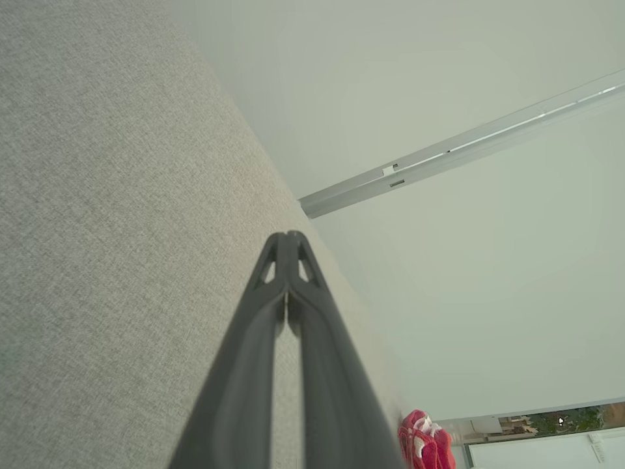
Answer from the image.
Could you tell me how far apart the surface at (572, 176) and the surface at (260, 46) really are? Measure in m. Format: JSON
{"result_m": 0.737}
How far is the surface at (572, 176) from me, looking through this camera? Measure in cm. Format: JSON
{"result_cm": 74.9}
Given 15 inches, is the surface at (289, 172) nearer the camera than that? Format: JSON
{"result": false}
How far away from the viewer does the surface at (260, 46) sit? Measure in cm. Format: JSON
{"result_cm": 61.5}
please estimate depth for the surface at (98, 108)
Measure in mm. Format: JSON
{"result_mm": 184}
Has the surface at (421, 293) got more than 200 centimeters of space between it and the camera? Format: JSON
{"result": false}
